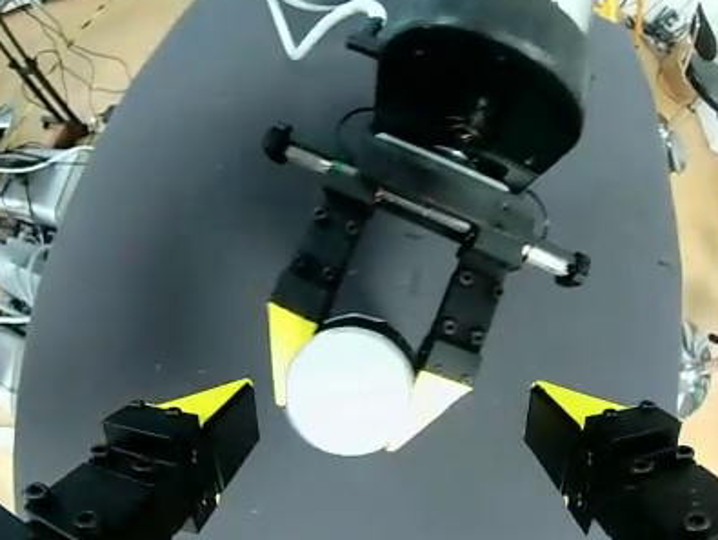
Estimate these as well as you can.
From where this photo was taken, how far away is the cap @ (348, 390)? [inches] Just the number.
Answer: 4
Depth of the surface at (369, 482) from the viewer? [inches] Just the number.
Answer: 11
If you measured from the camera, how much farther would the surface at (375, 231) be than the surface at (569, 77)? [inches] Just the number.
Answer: 10
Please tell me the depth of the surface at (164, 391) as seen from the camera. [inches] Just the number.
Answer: 12
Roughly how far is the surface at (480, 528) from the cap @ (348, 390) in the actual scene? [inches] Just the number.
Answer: 10
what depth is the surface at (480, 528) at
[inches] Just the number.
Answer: 10
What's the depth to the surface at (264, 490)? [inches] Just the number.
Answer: 11
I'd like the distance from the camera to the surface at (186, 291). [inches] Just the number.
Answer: 13
